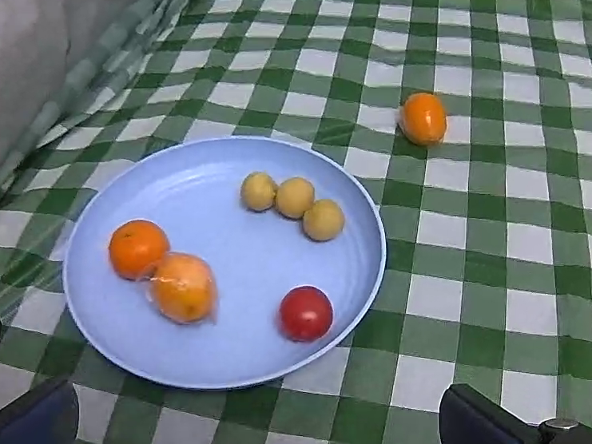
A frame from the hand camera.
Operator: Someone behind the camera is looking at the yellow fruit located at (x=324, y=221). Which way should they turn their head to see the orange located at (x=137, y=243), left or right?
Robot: left
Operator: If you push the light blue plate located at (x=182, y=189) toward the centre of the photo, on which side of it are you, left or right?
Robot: left
